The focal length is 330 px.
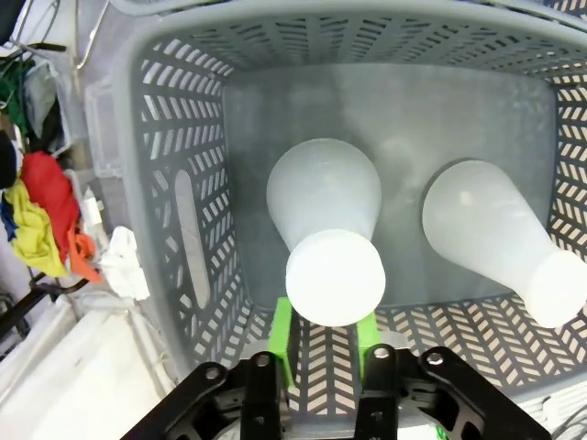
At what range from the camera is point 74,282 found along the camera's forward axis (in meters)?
1.210

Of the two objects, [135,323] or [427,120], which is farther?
[135,323]

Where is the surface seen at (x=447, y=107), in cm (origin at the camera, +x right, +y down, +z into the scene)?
(11.3, -8.8, 22.3)

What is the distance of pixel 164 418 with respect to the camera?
0.260ft

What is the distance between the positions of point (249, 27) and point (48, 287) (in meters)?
1.633

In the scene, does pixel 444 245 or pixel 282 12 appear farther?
pixel 444 245

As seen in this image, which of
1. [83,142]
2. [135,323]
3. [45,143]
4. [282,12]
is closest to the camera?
[282,12]

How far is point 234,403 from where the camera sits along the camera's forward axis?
99mm

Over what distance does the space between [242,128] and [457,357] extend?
0.205 metres

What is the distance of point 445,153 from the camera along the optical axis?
0.234m

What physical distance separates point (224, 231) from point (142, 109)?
12.3 cm

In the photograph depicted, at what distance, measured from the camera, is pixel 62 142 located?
101.2 centimetres

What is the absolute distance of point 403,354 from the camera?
103mm

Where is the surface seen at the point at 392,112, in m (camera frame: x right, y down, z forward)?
(0.070, -0.082, 0.227)

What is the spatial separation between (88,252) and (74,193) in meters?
0.229

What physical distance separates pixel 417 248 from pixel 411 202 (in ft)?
0.135

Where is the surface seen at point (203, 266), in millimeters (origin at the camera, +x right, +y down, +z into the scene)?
(-57, 25, 199)

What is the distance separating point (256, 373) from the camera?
0.327ft

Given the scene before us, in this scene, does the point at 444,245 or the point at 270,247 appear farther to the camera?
the point at 270,247

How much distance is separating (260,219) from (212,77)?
11.4 centimetres

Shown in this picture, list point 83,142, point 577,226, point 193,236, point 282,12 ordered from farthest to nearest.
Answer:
point 83,142
point 577,226
point 193,236
point 282,12

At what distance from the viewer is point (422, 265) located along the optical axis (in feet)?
0.876

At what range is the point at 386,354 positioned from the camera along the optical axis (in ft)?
0.336
